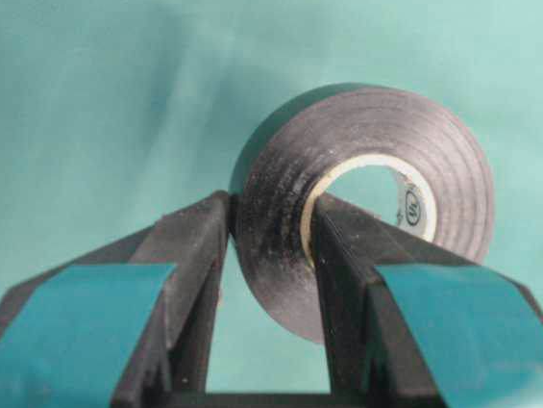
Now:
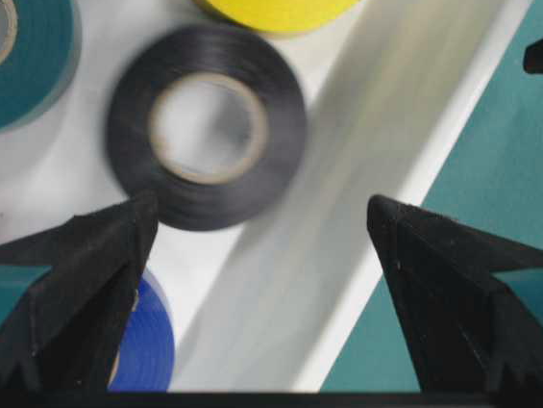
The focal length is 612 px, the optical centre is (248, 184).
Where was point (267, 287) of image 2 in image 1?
out of view
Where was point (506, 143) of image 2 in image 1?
out of view
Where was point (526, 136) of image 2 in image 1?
out of view
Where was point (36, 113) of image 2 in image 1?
out of view
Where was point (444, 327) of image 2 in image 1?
on the gripper
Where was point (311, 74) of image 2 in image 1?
out of view
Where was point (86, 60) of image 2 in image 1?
out of view
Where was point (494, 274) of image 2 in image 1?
on the gripper
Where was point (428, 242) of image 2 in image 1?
on the gripper
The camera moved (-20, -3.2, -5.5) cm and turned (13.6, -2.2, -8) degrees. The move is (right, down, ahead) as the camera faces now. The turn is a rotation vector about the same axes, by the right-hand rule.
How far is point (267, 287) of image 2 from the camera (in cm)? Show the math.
In image 1: out of view, so can't triangulate
Depth by eye: about 23.2 cm
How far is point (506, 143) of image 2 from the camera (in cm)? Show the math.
In image 1: out of view, so can't triangulate
Depth by eye: about 24.8 cm
